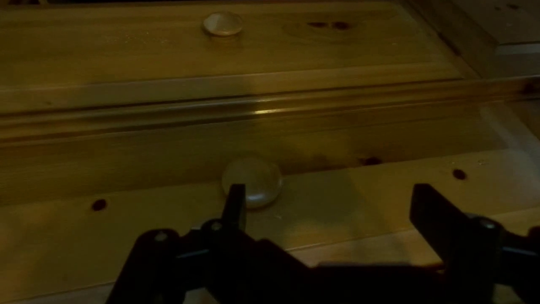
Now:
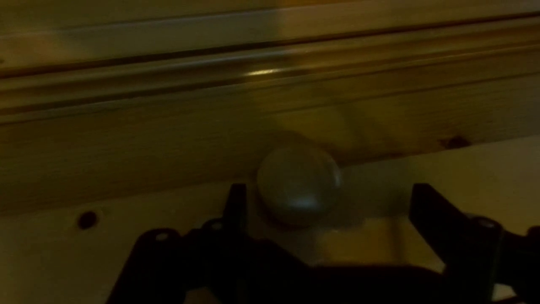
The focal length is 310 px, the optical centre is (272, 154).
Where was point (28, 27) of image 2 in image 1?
[73, 82]
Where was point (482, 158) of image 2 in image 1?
[392, 172]
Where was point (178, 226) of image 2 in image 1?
[165, 210]
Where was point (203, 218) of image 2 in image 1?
[183, 206]
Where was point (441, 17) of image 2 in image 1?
[368, 81]
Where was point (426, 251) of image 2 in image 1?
[346, 231]
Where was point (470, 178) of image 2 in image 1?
[382, 185]
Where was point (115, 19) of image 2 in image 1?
[134, 78]
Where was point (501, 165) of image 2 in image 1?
[406, 177]
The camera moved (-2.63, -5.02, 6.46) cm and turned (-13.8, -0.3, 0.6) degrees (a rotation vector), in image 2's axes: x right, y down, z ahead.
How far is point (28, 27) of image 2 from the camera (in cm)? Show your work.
In image 1: (73, 82)
Lens distortion: small
Without the rotation = (73, 82) rotated by (13.8, 0.3, -0.6) degrees = (56, 0)
Disparity in x = 56 - 28 = 28 px
Pixels from centre = 56 - 272 = -216 px
Depth = (focal length · move right - pixels from centre · move ahead) / disparity = (310 · (-2.63) - (-216) · 6.46) / 28 = (-815.3 - (-1395.36)) / 28 = 580.06 / 28 = 20.7 cm
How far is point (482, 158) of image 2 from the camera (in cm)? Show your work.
In image 1: (392, 172)
Lens distortion: small
Without the rotation = (392, 172) rotated by (13.8, 0.3, -0.6) degrees = (396, 95)
Disparity in x = 396 - 482 = -86 px
Pixels from centre = 396 - 272 = 124 px
Depth = (focal length · move right - pixels from centre · move ahead) / disparity = (310 · (-2.63) - 124 · 6.46) / (-86) = (-815.3 - 801.04) / (-86) = -1616.34 / (-86) = 18.8 cm
